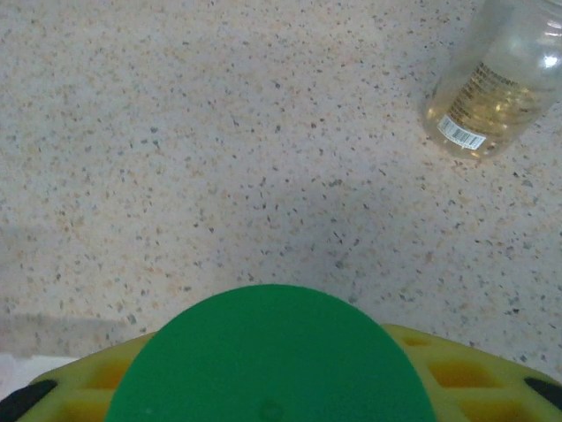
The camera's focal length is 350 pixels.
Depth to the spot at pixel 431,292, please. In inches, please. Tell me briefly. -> About 6.3 inches.
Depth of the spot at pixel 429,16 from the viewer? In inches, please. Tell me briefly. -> I'd estimate 9.1 inches.
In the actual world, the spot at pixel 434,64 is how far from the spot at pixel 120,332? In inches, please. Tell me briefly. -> 9.2 inches
